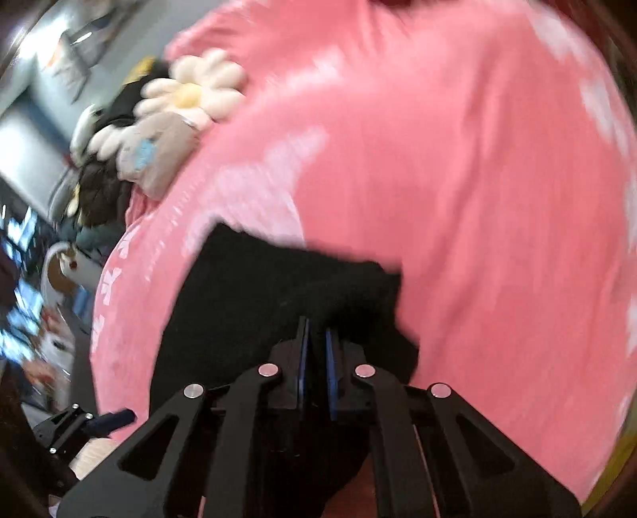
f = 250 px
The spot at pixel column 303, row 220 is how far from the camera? The camera sees the spot at pixel column 303, row 220 at a depth of 26.4 cm.
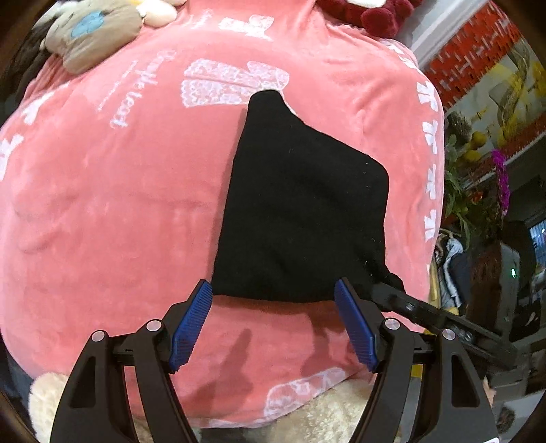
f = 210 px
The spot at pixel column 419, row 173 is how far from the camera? The camera sees the spot at pixel column 419, row 173 at a depth of 48.1 cm.
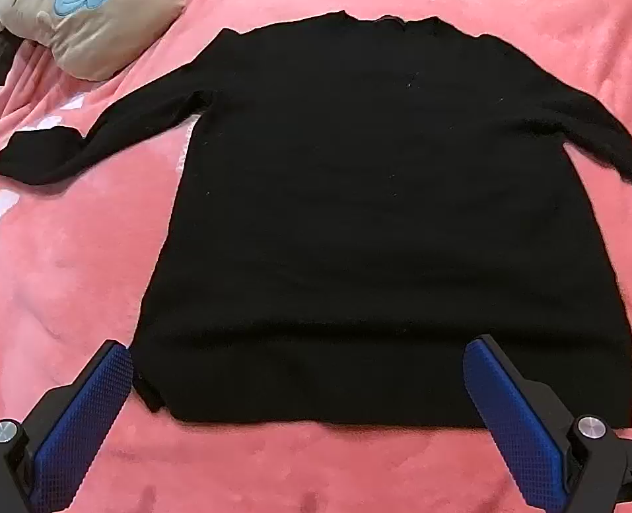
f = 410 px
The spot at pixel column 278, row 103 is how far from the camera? The camera sees the spot at pixel column 278, row 103 at a depth of 40.0 cm.
